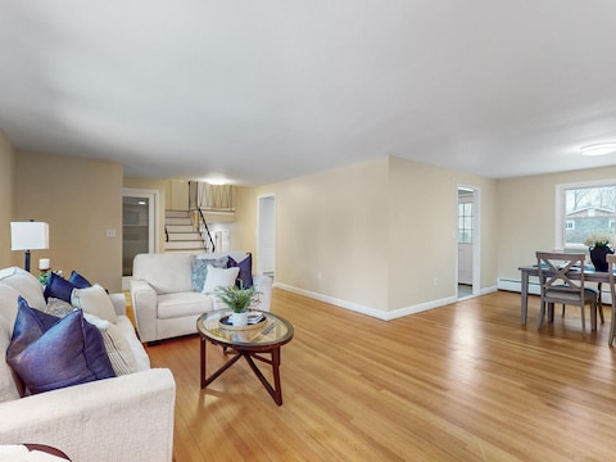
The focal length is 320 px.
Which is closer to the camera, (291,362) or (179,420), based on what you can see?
(179,420)

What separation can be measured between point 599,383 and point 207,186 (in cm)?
829

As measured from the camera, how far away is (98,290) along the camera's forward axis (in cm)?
260

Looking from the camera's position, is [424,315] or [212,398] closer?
[212,398]

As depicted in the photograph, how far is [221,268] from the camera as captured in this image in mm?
3931

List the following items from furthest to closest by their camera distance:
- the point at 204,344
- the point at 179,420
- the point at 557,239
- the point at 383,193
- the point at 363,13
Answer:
the point at 557,239
the point at 383,193
the point at 204,344
the point at 179,420
the point at 363,13

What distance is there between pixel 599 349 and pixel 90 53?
5.02 meters

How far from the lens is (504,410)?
86.0 inches

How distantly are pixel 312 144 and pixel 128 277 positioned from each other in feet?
16.0

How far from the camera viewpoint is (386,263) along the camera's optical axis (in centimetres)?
442

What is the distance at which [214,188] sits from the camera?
875cm

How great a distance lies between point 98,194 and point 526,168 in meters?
6.81

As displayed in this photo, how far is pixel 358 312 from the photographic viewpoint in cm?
477

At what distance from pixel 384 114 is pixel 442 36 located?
3.89 ft

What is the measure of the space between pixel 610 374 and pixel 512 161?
9.91ft

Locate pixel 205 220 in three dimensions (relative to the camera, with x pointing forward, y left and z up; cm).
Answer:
(853, 269, 29)

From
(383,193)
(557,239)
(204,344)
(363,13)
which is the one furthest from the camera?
(557,239)

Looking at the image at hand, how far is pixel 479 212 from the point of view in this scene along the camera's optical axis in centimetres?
599

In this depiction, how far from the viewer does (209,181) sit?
6.84 m

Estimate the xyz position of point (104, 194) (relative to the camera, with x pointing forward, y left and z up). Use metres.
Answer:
(4.97, 3.11, 0.56)

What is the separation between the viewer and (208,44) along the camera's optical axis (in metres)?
1.82

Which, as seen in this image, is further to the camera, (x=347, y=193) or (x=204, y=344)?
(x=347, y=193)

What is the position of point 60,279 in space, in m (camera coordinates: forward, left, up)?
(2.47, 1.87, -0.36)
